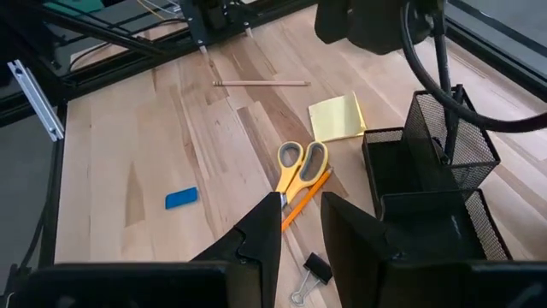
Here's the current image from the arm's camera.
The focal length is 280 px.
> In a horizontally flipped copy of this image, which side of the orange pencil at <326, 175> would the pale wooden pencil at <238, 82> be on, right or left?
Right
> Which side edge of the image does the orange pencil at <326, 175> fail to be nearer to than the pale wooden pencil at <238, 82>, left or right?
Left
